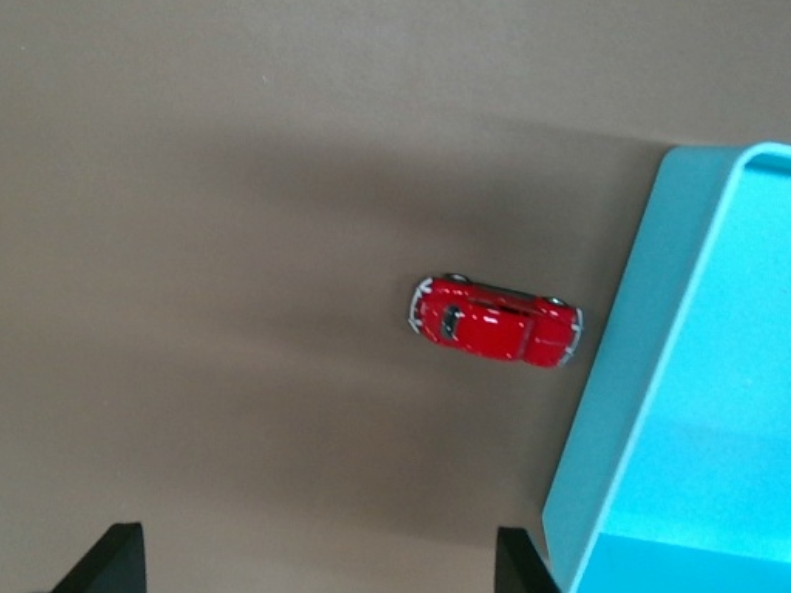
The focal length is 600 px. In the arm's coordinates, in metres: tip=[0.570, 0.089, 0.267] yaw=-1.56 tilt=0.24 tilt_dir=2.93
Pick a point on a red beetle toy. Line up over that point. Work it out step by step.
Red beetle toy: at (493, 323)
Where the gripper would land: (365, 280)
Error right in the picture ≈ 0.084 m
Error up in the picture ≈ -0.019 m
Picture right, in the arm's axes = (cos(yaw), sin(yaw)) = (cos(-1.56), sin(-1.56)) = (0.011, -1.000)
Picture up, in the arm's axes = (-sin(yaw), cos(yaw)) = (1.000, 0.011)
Move = error right · picture right + error up · picture up = 0.084 · (0.011, -1.000) + (-0.019) · (1.000, 0.011) = (-0.018, -0.084) m
Goal = tip + move = (0.570, 0.089) + (-0.018, -0.084) = (0.552, 0.005) m
Length of the move = √((-0.018)² + (-0.084)²) = 0.086 m
Lined up before moving (within 0.02 m)? 0.086 ≥ 0.02, so no
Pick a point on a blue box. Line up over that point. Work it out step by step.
Blue box: at (733, 416)
Where the gripper would land: (365, 280)
Error right in the picture ≈ 0.272 m
Error up in the picture ≈ -0.105 m
Picture right, in the arm's axes = (cos(yaw), sin(yaw)) = (cos(-1.56), sin(-1.56)) = (0.011, -1.000)
Picture up, in the arm's axes = (-sin(yaw), cos(yaw)) = (1.000, 0.011)
Move = error right · picture right + error up · picture up = 0.272 · (0.011, -1.000) + (-0.105) · (1.000, 0.011) = (-0.102, -0.273) m
Goal = tip + move = (0.570, 0.089) + (-0.102, -0.273) = (0.468, -0.184) m
Length of the move = √((-0.102)² + (-0.273)²) = 0.291 m
Lined up before moving (within 0.02 m)? 0.291 ≥ 0.02, so no
